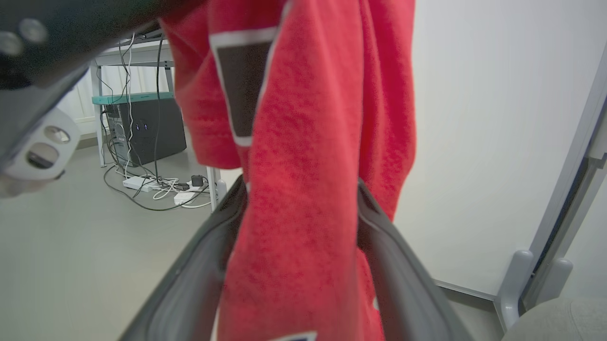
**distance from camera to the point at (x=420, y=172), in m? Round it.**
Relative to the camera, the point at (x=420, y=172) sits at a depth of 0.59 meters.

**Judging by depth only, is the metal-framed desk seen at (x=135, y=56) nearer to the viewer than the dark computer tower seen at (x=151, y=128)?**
yes

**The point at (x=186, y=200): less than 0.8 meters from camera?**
no

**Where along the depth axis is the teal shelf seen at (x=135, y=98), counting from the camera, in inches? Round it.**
The distance from the camera to the teal shelf seen at (x=135, y=98) is 61 inches.

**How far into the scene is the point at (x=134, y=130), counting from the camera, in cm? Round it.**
The camera sees the point at (x=134, y=130) at a depth of 158 centimeters.

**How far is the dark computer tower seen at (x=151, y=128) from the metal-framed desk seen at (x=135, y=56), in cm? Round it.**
A string stretched from the dark computer tower seen at (x=151, y=128) to the metal-framed desk seen at (x=135, y=56) would measure 77 centimeters.

